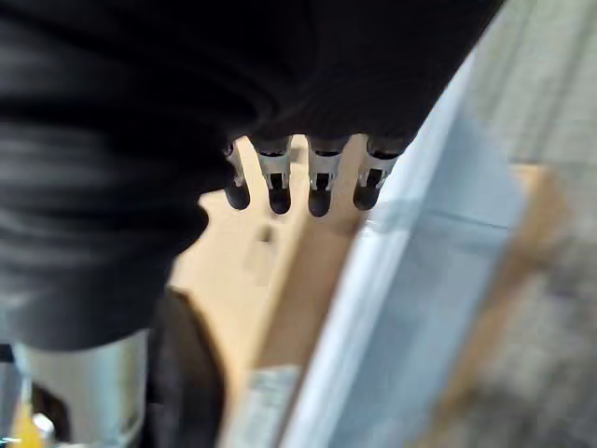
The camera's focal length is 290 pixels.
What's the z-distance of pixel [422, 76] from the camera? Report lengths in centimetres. Approximately 7.0 centimetres
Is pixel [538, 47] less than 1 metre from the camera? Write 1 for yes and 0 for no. 1
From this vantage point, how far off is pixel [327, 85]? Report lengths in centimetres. Approximately 6.8 centimetres
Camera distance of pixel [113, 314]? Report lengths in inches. Approximately 3.0 inches
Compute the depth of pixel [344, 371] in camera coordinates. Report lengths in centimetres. Approximately 30.5 centimetres
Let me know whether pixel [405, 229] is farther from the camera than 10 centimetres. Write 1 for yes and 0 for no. 1
